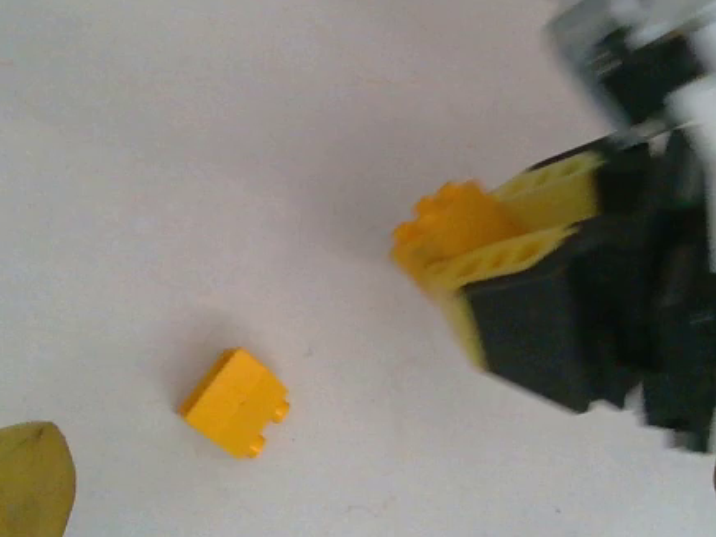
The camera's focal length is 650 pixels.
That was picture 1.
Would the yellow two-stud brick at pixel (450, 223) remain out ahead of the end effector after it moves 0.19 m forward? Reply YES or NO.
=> NO
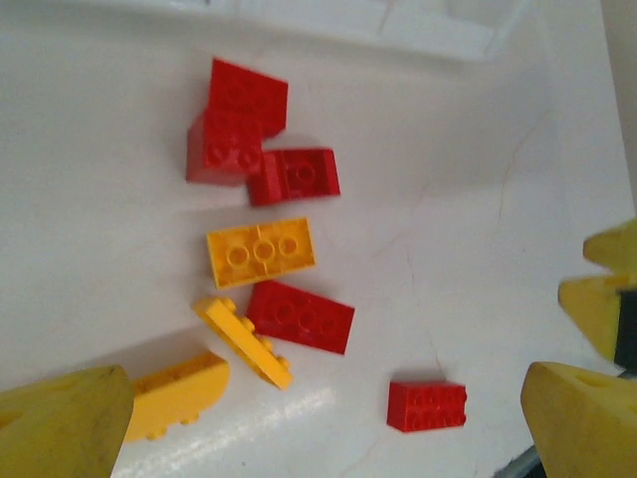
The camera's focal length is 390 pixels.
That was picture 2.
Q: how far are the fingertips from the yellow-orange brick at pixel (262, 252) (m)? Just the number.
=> 0.141
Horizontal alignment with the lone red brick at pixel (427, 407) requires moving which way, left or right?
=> right
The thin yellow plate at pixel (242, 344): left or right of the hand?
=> left
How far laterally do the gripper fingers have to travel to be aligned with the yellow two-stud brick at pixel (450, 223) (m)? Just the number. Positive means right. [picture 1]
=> +0.022
